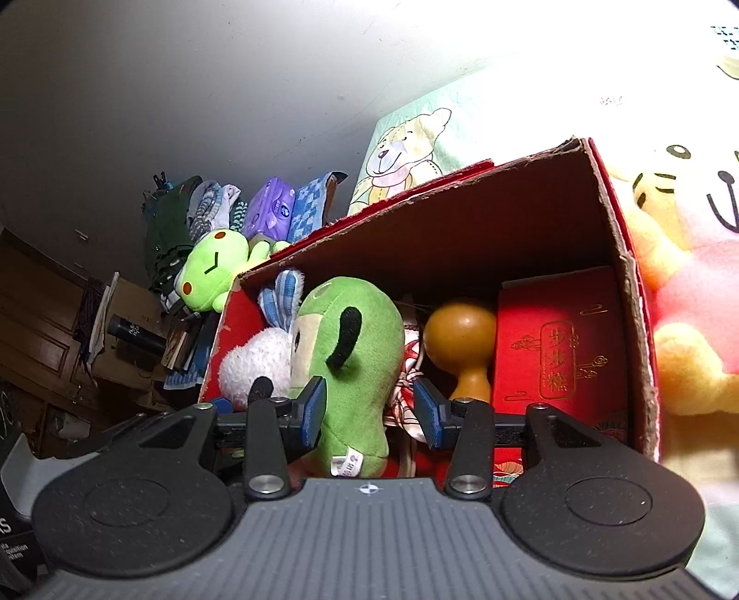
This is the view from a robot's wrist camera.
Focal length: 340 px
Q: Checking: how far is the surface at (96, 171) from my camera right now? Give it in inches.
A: 31.1in
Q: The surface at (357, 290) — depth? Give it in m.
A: 0.208m
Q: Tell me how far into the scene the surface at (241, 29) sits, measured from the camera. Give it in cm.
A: 41.8cm
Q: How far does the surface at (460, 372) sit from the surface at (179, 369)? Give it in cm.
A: 70.9cm
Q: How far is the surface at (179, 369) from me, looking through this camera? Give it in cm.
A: 70.3cm
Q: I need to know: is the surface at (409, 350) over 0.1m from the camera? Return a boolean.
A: true
